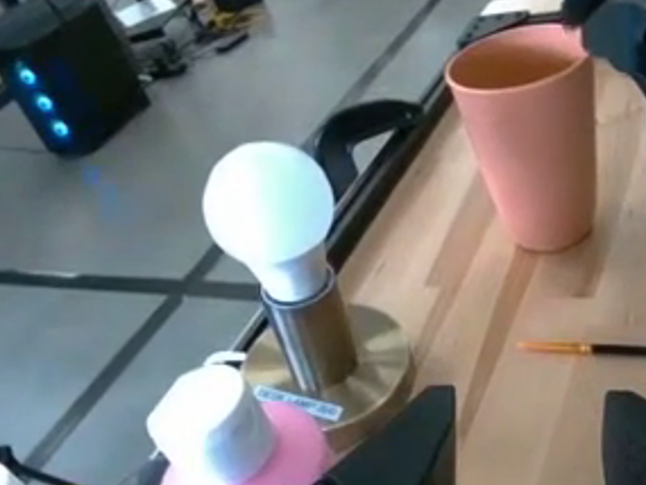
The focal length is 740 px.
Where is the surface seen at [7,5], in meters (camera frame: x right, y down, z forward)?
(-1.428, -1.091, 3.858)

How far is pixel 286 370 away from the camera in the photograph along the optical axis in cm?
42.0

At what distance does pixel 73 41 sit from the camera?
340.6 centimetres

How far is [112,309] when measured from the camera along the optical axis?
2332 mm

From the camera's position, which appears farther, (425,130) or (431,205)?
(425,130)

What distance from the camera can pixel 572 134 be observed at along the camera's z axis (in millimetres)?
404

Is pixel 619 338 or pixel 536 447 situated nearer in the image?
pixel 536 447

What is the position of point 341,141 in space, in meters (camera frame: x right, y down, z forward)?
(0.018, -0.084, 0.636)

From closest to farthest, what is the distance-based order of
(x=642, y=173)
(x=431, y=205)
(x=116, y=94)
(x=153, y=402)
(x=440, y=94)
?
(x=642, y=173) < (x=431, y=205) < (x=440, y=94) < (x=153, y=402) < (x=116, y=94)

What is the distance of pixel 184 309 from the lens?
218.8 centimetres

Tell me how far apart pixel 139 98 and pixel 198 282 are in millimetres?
1710

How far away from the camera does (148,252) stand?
254.4 centimetres

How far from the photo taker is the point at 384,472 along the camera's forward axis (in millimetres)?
75

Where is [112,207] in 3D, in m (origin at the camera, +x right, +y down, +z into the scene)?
(-0.760, -0.123, 2.947)

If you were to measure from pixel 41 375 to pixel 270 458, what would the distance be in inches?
83.65

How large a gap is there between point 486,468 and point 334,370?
0.322 ft

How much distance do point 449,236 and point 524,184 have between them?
95 millimetres

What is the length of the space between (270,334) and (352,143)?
0.240 metres

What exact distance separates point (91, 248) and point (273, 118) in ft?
2.918

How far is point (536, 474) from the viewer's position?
0.330m

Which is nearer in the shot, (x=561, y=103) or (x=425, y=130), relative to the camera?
(x=561, y=103)

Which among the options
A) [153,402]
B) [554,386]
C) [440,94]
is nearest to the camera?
[554,386]

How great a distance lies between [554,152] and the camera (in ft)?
1.345
